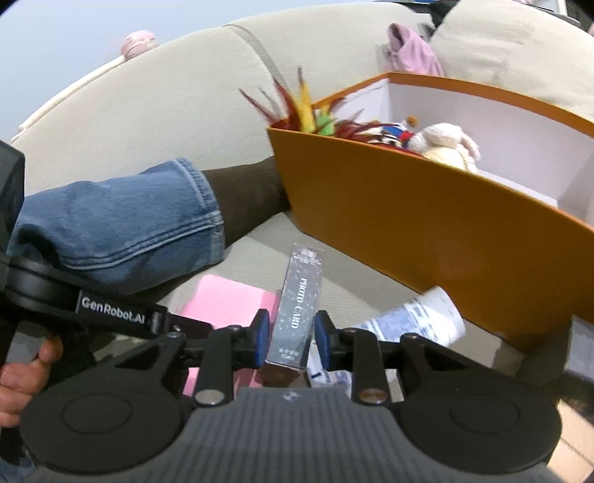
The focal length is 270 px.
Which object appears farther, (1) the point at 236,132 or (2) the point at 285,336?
(1) the point at 236,132

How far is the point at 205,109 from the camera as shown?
34.3cm

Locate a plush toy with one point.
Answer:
[442,143]

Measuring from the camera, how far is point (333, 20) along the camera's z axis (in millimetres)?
412

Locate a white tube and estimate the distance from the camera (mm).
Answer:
(412,320), 158 mm

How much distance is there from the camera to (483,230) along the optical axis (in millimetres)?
122

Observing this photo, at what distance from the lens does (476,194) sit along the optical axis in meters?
0.113

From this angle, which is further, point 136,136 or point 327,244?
point 136,136

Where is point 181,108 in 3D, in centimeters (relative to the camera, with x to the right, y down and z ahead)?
(-15.2, -19.8, 32.8)

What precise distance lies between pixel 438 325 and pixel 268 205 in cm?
22.2

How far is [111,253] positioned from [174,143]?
19.3 centimetres

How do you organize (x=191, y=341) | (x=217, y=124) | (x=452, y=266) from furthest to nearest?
(x=217, y=124) → (x=452, y=266) → (x=191, y=341)

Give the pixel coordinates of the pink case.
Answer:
[227, 301]

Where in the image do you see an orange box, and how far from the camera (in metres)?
(408, 223), 0.165 metres

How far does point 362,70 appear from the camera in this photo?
0.442m

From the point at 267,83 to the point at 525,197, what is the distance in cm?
39.5

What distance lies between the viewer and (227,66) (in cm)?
34.8

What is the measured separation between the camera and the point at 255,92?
37.0cm

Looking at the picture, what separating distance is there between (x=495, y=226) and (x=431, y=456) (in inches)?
4.81

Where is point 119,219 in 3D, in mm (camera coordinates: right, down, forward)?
(-153, -29, 214)

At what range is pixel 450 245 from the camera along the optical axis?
0.486 ft
